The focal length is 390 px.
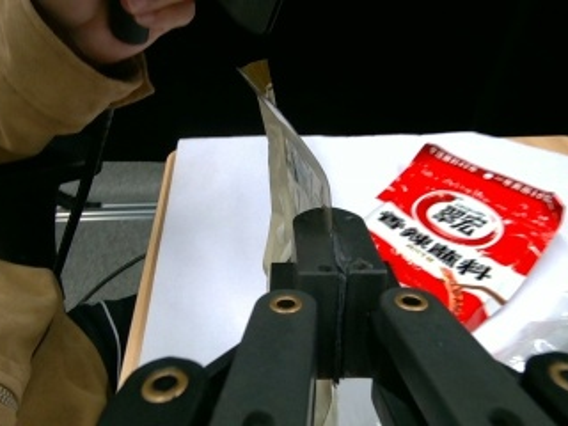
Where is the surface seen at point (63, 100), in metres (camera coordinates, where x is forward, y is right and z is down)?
(0.288, -0.164, -0.084)

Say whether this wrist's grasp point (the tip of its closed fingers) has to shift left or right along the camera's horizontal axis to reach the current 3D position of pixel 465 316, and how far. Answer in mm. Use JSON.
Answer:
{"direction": "right", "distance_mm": 125}

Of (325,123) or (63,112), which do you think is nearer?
(63,112)

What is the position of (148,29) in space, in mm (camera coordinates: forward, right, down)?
(251, -88, -119)

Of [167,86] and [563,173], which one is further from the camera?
[167,86]

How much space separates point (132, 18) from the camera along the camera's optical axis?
239 millimetres

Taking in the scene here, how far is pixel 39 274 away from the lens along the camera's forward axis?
0.33 m

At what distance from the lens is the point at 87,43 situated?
263 mm

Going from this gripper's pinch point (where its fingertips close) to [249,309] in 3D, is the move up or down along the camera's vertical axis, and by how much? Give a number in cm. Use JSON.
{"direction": "down", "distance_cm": 6.7}

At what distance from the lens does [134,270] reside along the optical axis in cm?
118.7

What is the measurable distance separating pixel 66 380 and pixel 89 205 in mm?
1220

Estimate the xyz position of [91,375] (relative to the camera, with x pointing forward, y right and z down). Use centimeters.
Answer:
(31.2, -15.6, 13.2)

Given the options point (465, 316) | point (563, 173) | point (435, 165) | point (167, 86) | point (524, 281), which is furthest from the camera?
point (167, 86)

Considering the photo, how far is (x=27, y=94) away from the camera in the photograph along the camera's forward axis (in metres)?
0.28

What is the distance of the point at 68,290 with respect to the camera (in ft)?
3.71

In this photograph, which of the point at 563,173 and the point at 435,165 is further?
the point at 563,173

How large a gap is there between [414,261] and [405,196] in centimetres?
9.9

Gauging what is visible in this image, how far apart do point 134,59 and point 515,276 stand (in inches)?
14.31

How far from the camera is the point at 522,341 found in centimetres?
27.5

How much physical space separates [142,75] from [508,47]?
127.0 cm

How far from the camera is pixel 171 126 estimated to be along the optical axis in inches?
51.16

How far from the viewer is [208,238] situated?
36.0cm

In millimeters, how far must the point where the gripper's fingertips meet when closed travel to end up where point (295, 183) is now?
34

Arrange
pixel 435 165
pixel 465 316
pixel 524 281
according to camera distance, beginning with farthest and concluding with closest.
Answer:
1. pixel 435 165
2. pixel 524 281
3. pixel 465 316

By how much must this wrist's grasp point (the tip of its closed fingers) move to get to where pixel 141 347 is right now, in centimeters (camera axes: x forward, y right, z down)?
(17.1, -11.6, 9.0)
